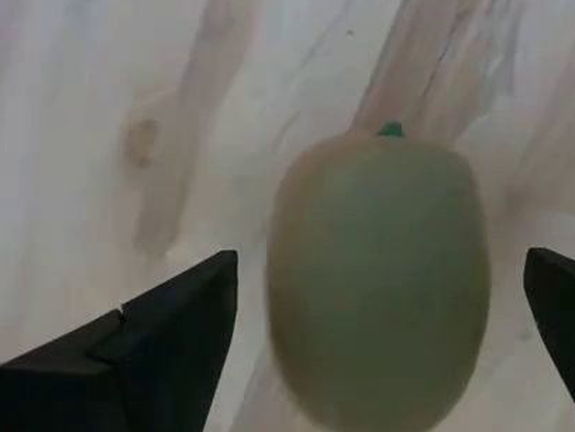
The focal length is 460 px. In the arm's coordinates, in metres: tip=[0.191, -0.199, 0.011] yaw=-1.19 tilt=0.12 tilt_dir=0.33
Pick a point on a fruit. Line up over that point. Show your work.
Fruit: pixel (376, 281)
Where the gripper would land: (379, 264)
Gap right in the picture ≈ -0.001 m
Gap up in the picture ≈ 0.002 m
Picture right, in the arm's axes = (cos(yaw), sin(yaw)) = (cos(-1.19), sin(-1.19)) = (0.372, -0.928)
Picture up, in the arm's axes = (-sin(yaw), cos(yaw)) = (0.928, 0.372)
Move = gap right · picture right + gap up · picture up = -0.001 · (0.372, -0.928) + 0.002 · (0.928, 0.372) = (0.001, 0.002) m
Goal = tip + move = (0.191, -0.199) + (0.001, 0.002) = (0.192, -0.197) m
Length of the move = √(0.001² + 0.002²) = 0.002 m
Already lined up (within 0.02 m)? 0.002 < 0.02, so yes
